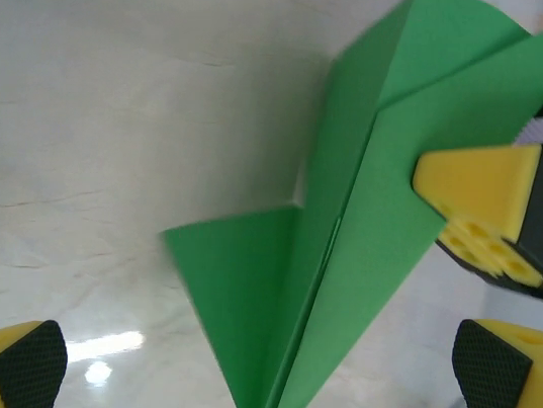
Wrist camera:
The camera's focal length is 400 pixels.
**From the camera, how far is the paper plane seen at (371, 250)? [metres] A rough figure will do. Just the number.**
0.15

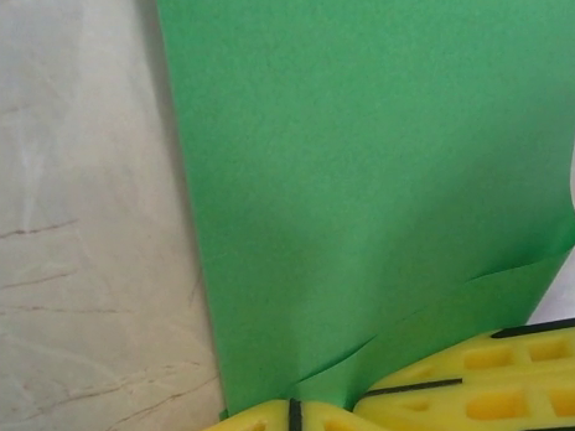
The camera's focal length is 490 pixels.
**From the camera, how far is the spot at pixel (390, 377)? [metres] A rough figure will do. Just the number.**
0.10

